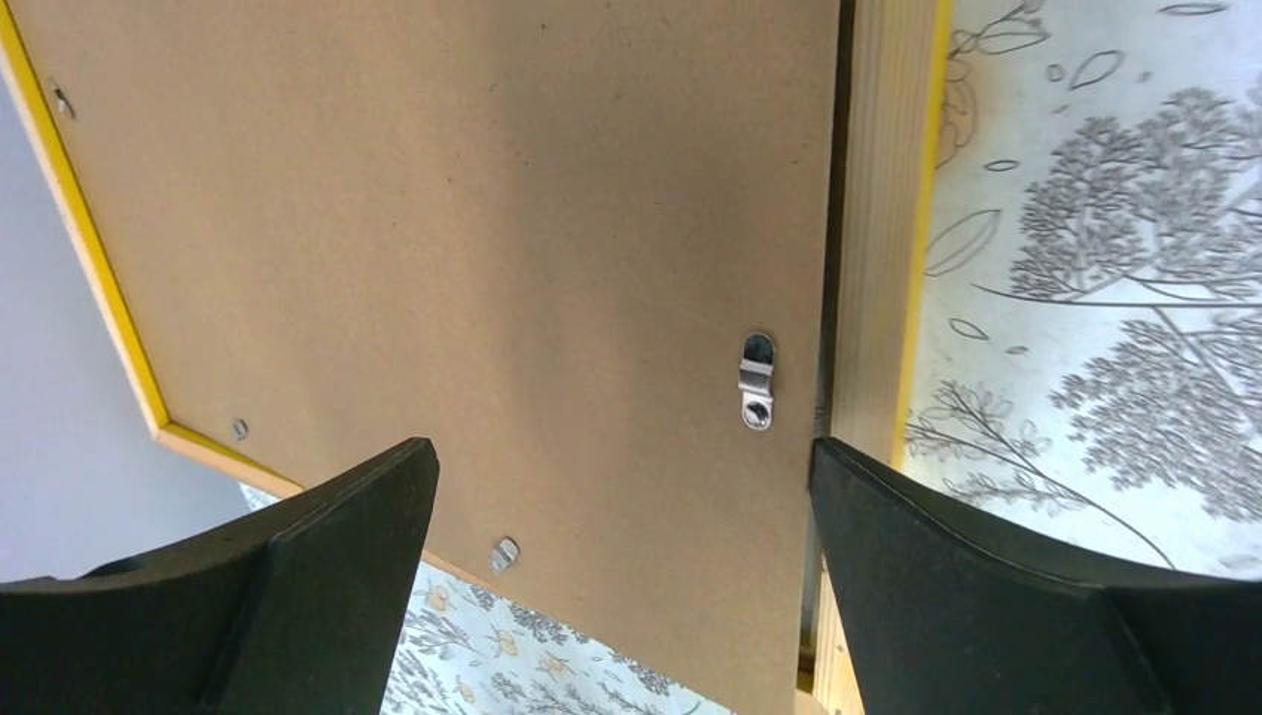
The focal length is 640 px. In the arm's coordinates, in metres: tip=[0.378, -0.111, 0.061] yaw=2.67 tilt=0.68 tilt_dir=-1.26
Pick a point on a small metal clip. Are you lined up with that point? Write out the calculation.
Small metal clip: pixel (755, 382)
Spot straight below the gripper: (687, 391)
Gap right in the image ≈ 0.021 m
Gap up in the image ≈ 0.008 m
Image right, in the arm's axes = (cos(yaw), sin(yaw)) = (cos(2.67), sin(2.67)) = (-0.891, 0.454)
Image up, in the arm's axes = (-sin(yaw), cos(yaw)) = (-0.454, -0.891)
Move = gap right × image right + gap up × image up = 0.021 × (-0.891, 0.454) + 0.008 × (-0.454, -0.891) = (-0.022, 0.002) m
Target = tip + move = (0.378, -0.111) + (-0.022, 0.002) = (0.356, -0.109) m
Distance to move = √((-0.022)² + 0.002²) = 0.022 m
Lined up (within 0.02 m)? 0.022 ≥ 0.02, so no
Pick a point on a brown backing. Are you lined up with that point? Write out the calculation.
Brown backing: pixel (448, 225)
Spot straight below the gripper: (687, 391)
Gap right in the image ≈ -0.088 m
Gap up in the image ≈ 0.036 m
Image right, in the arm's axes = (cos(yaw), sin(yaw)) = (cos(2.67), sin(2.67)) = (-0.891, 0.454)
Image up, in the arm's axes = (-sin(yaw), cos(yaw)) = (-0.454, -0.891)
Move = gap right × image right + gap up × image up = -0.088 × (-0.891, 0.454) + 0.036 × (-0.454, -0.891) = (0.062, -0.072) m
Target = tip + move = (0.378, -0.111) + (0.062, -0.072) = (0.440, -0.183) m
Distance to move = √(0.062² + (-0.072)²) = 0.095 m
Lined up (within 0.02 m)? 0.095 ≥ 0.02, so no
